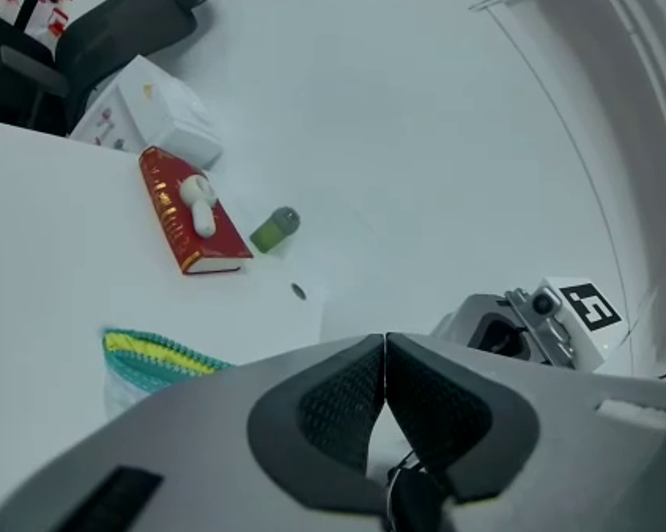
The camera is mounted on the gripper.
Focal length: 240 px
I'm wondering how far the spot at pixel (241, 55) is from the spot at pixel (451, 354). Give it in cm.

110.6

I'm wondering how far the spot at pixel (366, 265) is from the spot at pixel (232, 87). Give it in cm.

84.9

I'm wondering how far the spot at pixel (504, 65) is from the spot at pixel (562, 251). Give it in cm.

97.1

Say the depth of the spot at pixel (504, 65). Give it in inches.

24.9

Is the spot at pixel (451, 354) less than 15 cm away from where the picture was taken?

Yes.

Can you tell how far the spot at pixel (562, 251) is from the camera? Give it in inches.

33.7

